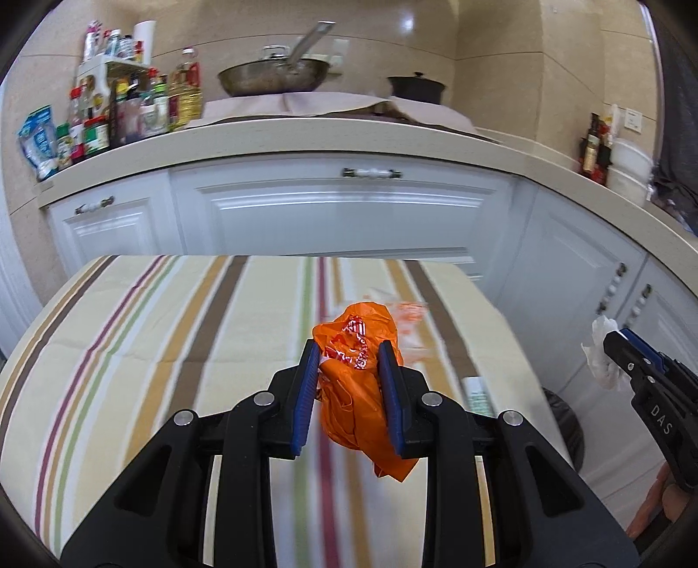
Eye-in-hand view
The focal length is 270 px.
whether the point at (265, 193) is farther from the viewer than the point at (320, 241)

No

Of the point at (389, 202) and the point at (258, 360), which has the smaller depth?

The closer one is the point at (258, 360).

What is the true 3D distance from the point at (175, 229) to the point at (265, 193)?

20.7 centimeters or so.

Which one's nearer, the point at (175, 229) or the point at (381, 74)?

The point at (175, 229) is nearer.

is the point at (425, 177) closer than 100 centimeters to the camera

Yes

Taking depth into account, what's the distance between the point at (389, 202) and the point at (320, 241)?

Roughly 16.7 centimeters.

